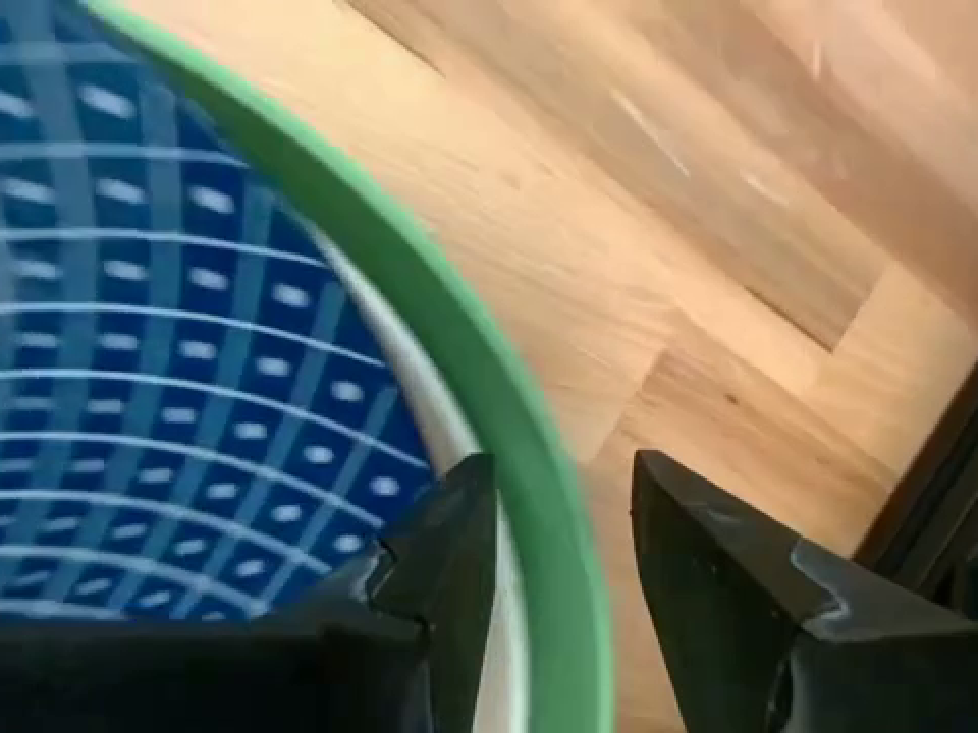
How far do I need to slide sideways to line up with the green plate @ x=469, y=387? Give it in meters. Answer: left by 0.019
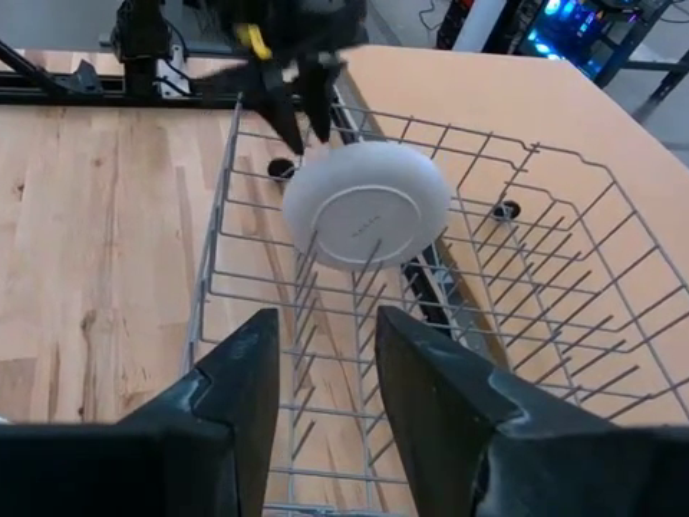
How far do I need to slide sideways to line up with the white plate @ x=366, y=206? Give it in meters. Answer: right by 0.082
